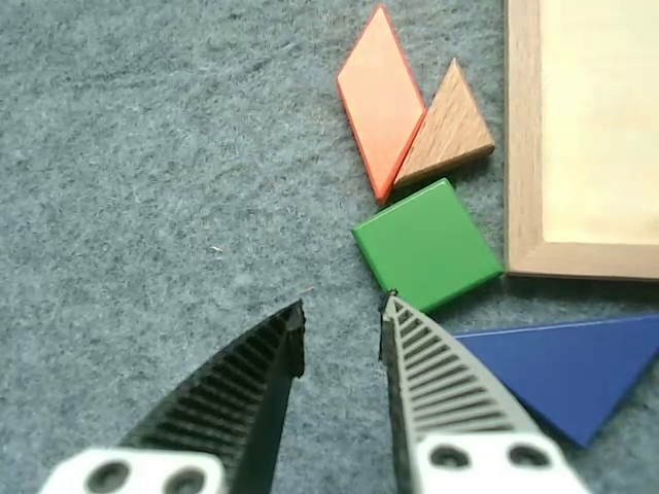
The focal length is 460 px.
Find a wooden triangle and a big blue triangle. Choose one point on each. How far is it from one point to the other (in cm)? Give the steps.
Wooden triangle: at (445, 128), depth ~ 15.2 cm
Big blue triangle: at (561, 364), depth ~ 13.0 cm
Gap across the image ~ 7.7 cm
Depth gap = 15.2 - 13.0 = 2.2 cm
Straight-line distance = sqrt(gap across the image**2 + depth gap**2) = sqrt(7.7**2 + 2.2**2) = 8.0 cm
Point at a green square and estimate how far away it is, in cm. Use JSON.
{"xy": [427, 246], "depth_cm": 14.5}
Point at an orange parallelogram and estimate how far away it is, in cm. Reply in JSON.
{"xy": [381, 98], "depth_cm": 15.9}
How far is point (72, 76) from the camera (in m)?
0.20
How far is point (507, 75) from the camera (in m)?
0.16
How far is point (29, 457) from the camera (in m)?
0.17
